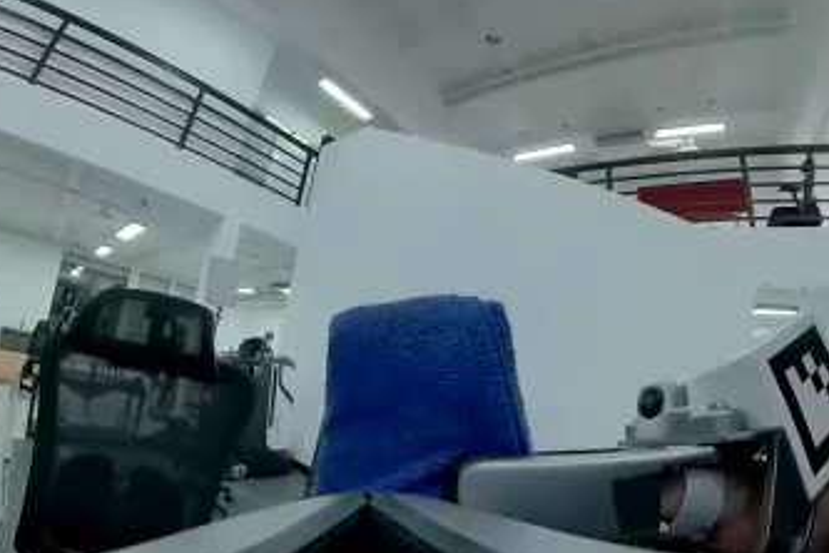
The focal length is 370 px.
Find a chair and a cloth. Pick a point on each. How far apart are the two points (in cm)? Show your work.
Chair: pixel (143, 412), depth ~ 76.9 cm
Cloth: pixel (421, 392), depth ~ 14.9 cm
Gap in the image plane ~ 56.5 cm
Depth gap = 76.9 - 14.9 = 62.0 cm
Total distance = sqrt(gap in the image plane**2 + depth gap**2) = sqrt(56.5**2 + 62.0**2) = 83.9 cm
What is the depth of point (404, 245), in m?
3.195
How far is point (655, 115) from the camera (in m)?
4.893
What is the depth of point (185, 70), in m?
3.349
